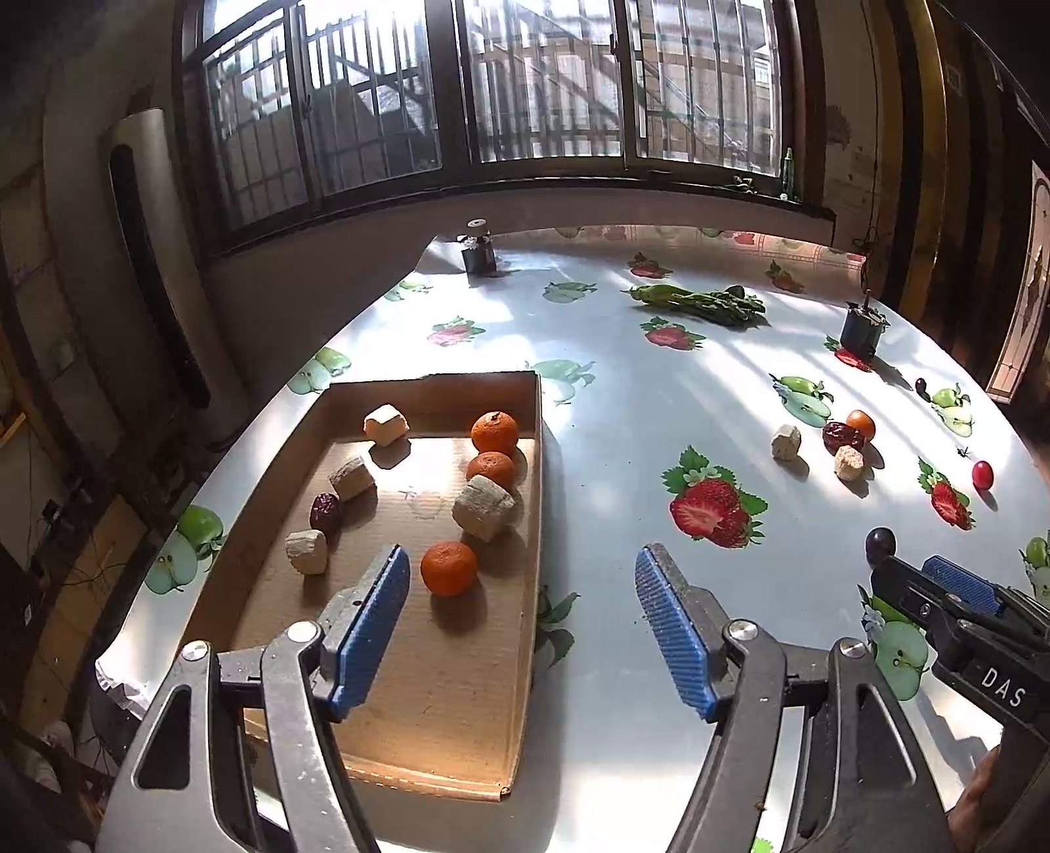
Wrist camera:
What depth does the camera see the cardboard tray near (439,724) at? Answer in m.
0.163 m
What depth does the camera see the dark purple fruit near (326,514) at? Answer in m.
0.252 m
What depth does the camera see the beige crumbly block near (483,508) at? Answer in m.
0.233 m
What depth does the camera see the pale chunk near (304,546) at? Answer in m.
0.220 m
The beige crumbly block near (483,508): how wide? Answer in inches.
1.3 in
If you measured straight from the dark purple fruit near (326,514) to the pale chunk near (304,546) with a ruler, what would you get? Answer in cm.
3.6 cm
